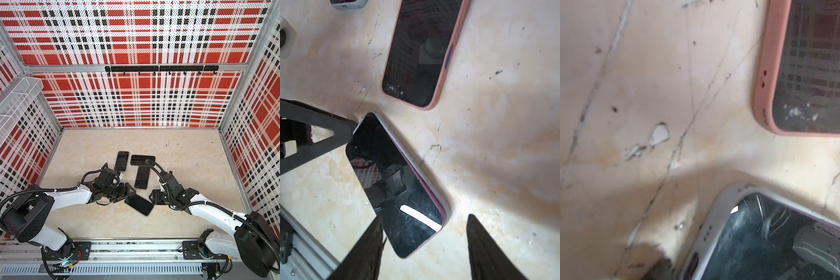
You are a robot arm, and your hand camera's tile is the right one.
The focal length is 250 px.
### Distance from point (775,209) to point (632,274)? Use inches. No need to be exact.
2

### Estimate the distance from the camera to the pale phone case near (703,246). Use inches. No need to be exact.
4

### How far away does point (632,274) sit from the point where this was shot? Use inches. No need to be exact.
4

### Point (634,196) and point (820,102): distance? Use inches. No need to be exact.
3

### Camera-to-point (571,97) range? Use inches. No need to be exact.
3

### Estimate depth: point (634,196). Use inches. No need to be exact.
4

